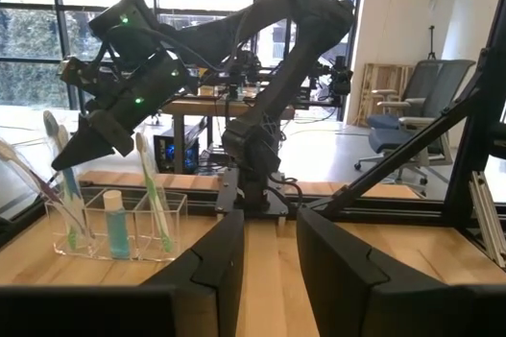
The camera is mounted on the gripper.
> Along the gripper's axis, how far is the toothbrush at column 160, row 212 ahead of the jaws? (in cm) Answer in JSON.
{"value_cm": 28.8}
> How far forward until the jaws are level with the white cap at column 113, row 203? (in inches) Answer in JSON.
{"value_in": 10.6}
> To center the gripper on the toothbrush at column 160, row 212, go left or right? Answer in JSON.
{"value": "left"}
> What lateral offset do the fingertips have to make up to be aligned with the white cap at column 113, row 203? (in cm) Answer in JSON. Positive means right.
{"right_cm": -18.3}
